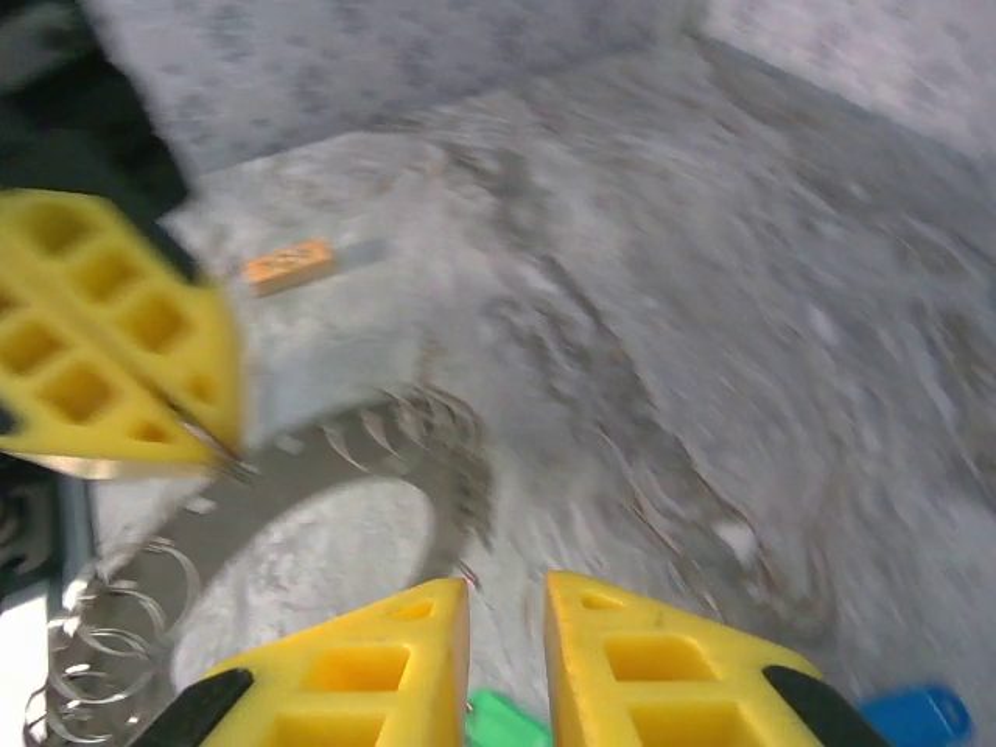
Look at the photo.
Q: After spinning the image half a turn, is the blue key at pixel (918, 719) on the left-hand side?
a) no
b) yes
A: b)
Q: Using a heat-style depth colormap where near is light and far is dark, would the orange scrap at pixel (290, 263) or the green key at pixel (508, 722) be the darker patch? Select the green key at pixel (508, 722) or the orange scrap at pixel (290, 263).
a) the green key
b) the orange scrap
A: b)
Q: If an editor dragged the two together until they overlapped, respecting occlusion by depth, which of the orange scrap at pixel (290, 263) or the blue key at pixel (918, 719) would get covered?
a) the blue key
b) the orange scrap
A: b)
Q: A speaker who always confuses left and right asks for 'the right one' of the green key at pixel (508, 722) and the orange scrap at pixel (290, 263) in this picture. Which do they actually want, the green key at pixel (508, 722) or the orange scrap at pixel (290, 263)?
a) the orange scrap
b) the green key
A: a)
Q: Suppose the orange scrap at pixel (290, 263) gets packed so it sits right over the green key at pixel (508, 722). In the photo, does the orange scrap at pixel (290, 263) move right or left?
a) right
b) left
A: a)
